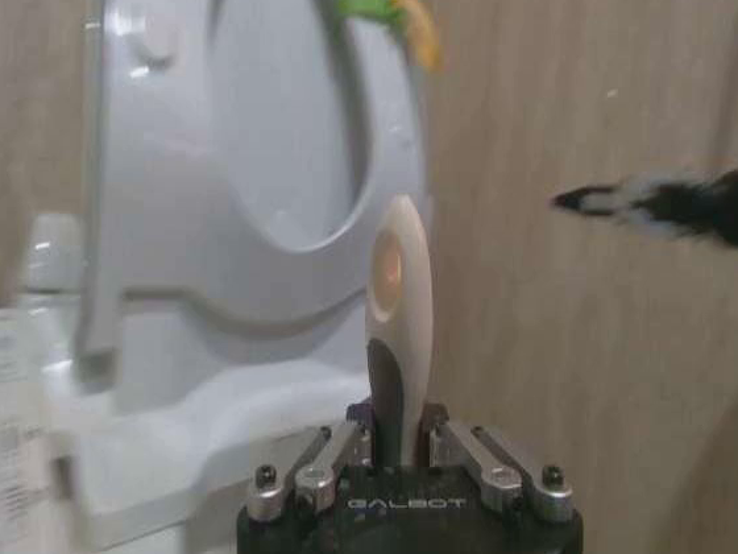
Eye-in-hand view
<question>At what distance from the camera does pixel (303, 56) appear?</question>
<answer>I'd estimate 20.8in.</answer>
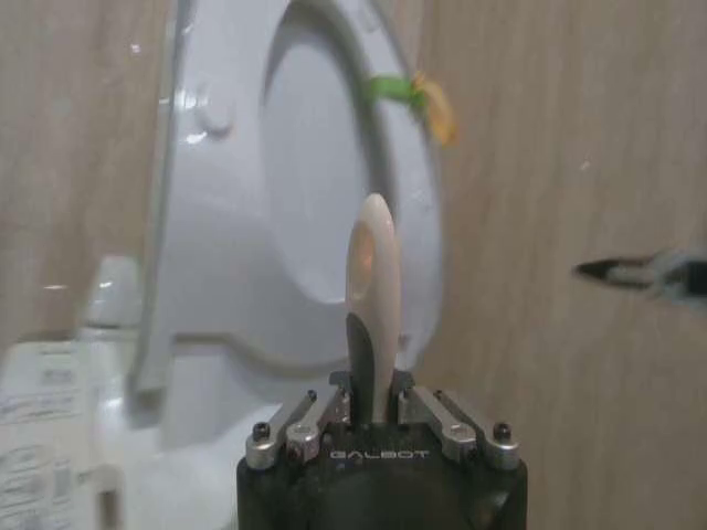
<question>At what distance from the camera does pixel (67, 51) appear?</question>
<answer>I'd estimate 20.9in.</answer>
